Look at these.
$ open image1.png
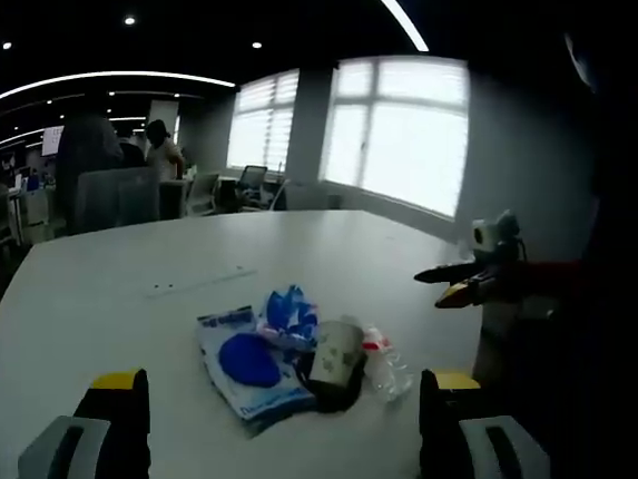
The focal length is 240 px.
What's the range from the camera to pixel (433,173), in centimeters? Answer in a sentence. Pixel (433,173) sits about 209.2 cm away.
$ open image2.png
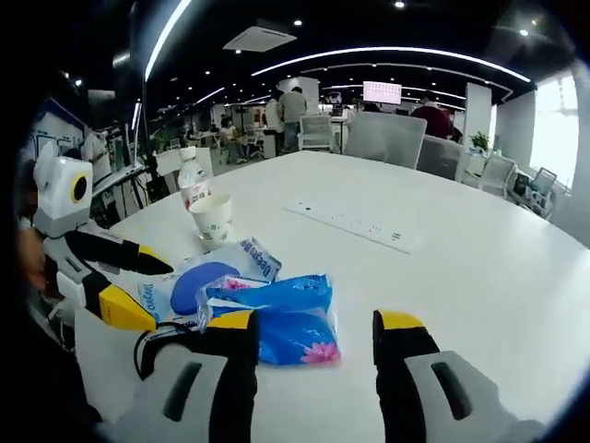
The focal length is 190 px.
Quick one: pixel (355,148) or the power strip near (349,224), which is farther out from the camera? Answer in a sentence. It's pixel (355,148).
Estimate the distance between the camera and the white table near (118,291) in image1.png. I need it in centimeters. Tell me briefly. Maybe 38.2 cm.
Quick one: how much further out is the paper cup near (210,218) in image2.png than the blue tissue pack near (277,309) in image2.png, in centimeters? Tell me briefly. About 10.5 cm.
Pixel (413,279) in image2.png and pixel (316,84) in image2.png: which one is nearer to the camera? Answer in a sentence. It looks like pixel (413,279) in image2.png is nearer.
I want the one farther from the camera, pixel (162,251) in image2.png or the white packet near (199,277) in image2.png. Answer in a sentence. My answer is pixel (162,251) in image2.png.
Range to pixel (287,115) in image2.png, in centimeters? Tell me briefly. Approximately 279.4 cm.
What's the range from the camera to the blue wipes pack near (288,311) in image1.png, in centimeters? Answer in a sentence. Its depth is about 39.9 cm.
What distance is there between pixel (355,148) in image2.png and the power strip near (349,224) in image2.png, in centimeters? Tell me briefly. Best guess: 80.6 cm.
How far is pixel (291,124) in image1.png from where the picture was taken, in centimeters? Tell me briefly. Somewhere near 318.0 cm.
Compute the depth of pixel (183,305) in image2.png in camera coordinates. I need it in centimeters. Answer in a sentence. Pixel (183,305) in image2.png sits about 21.1 cm away.
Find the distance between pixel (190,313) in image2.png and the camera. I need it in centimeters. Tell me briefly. Approximately 20.5 cm.
